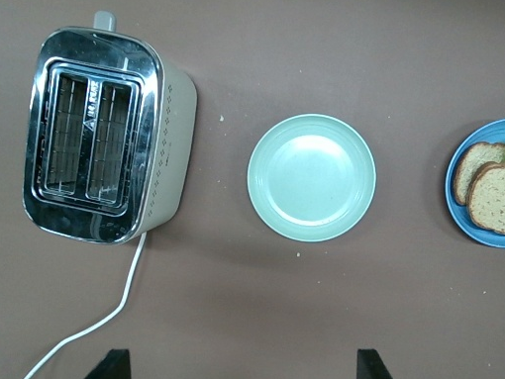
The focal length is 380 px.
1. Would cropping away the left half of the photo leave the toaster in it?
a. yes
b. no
b
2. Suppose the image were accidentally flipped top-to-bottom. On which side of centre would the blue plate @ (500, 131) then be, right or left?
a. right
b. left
a
